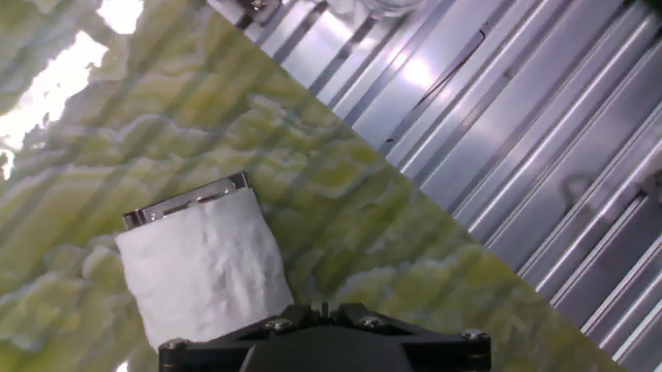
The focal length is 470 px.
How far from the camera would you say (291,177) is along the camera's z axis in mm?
397

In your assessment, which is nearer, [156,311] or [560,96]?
[156,311]

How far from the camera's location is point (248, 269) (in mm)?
295

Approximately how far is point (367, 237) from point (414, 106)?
0.119 metres

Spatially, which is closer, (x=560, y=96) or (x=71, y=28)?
(x=71, y=28)

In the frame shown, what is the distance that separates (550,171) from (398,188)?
0.135 m

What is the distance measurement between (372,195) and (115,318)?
0.241 m

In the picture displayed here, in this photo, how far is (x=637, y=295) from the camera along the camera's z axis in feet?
1.369

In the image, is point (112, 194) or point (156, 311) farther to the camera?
point (112, 194)

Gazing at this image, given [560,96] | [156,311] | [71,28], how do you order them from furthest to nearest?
[560,96]
[71,28]
[156,311]

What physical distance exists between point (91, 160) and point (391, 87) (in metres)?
0.258

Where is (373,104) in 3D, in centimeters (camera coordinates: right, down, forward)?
(3.4, -6.6, 39.9)

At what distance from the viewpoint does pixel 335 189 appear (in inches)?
15.73

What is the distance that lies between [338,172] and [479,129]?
0.127 metres

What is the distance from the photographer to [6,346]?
15.42 inches

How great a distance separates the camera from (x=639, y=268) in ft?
1.368

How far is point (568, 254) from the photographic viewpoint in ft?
1.355

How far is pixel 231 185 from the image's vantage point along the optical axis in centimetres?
38.7

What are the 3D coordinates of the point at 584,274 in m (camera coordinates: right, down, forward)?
(0.221, 0.082, 0.414)

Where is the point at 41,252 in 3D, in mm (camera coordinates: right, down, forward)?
(-243, 59, 390)

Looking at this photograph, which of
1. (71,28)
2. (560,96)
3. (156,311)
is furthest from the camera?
(560,96)

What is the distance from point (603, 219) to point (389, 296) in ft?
0.658

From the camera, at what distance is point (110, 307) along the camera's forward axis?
0.394 metres
